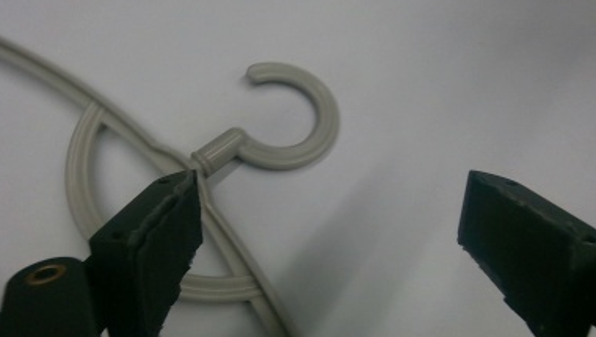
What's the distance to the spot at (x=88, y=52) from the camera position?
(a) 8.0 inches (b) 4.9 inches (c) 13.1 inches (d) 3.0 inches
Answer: a
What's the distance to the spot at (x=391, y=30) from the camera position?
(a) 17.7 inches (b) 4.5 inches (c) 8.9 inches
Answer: c
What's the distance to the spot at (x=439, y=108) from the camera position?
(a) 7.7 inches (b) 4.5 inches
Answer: a
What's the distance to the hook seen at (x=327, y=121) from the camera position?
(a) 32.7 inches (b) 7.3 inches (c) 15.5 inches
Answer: b
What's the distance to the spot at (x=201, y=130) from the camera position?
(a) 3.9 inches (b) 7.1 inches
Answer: b
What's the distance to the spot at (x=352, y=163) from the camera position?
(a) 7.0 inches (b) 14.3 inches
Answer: a
